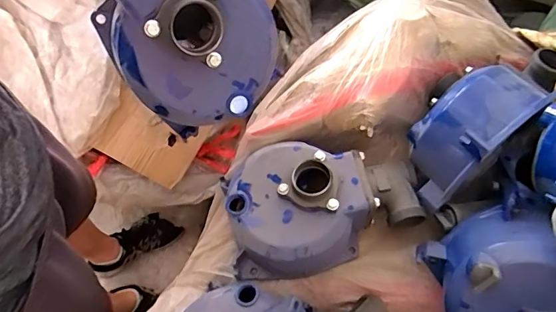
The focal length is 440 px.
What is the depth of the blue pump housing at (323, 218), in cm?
66.9
